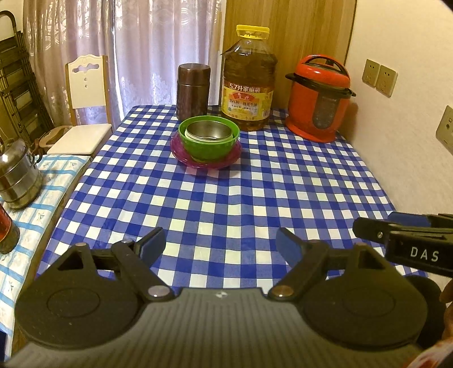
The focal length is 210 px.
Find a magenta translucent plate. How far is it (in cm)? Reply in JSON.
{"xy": [181, 154], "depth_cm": 50.0}
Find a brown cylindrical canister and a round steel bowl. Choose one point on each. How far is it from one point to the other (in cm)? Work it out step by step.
Brown cylindrical canister: at (193, 91), depth ~ 64.5 cm
Round steel bowl: at (208, 132), depth ~ 54.1 cm
Offset across the image ~ 17.5 cm
Depth offset = 64.5 - 54.1 = 10.4 cm
Straight-line distance = sqrt(offset across the image**2 + depth offset**2) = sqrt(17.5**2 + 10.4**2) = 20.4 cm
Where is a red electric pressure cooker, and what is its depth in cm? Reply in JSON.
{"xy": [318, 99], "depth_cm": 56.9}
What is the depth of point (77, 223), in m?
0.359
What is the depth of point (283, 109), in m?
0.818
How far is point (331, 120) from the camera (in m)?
0.602
